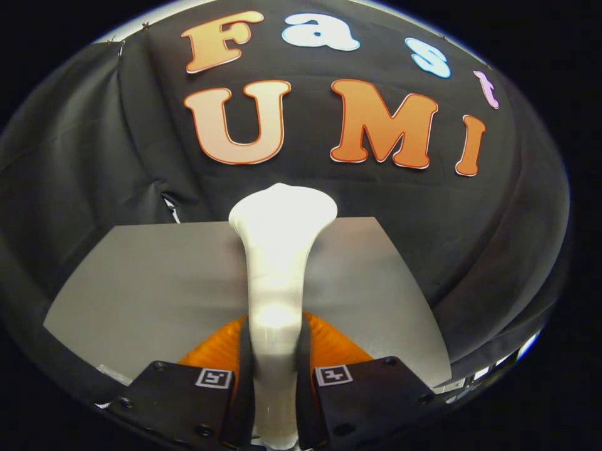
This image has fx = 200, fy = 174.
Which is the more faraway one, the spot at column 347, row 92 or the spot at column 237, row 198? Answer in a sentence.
In terms of distance to the camera, between the spot at column 347, row 92 and the spot at column 237, row 198 the larger belongs to the spot at column 237, row 198.
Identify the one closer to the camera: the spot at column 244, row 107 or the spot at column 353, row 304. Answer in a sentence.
Between the spot at column 353, row 304 and the spot at column 244, row 107, the nearer to the camera turns out to be the spot at column 353, row 304.
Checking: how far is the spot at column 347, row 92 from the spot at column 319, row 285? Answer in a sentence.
The actual distance between the spot at column 347, row 92 and the spot at column 319, row 285 is close to 61.2cm.
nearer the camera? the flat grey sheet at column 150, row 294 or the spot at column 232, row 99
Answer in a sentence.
Out of the flat grey sheet at column 150, row 294 and the spot at column 232, row 99, closest to the camera is the flat grey sheet at column 150, row 294.
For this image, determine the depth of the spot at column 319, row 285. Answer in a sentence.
The depth of the spot at column 319, row 285 is 21.0cm.
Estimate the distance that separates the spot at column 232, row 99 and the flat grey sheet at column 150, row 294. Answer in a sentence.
As the crow flies, the spot at column 232, row 99 to the flat grey sheet at column 150, row 294 is 66.4cm.
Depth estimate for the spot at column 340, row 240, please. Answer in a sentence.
The range from the camera to the spot at column 340, row 240 is 27.8cm.
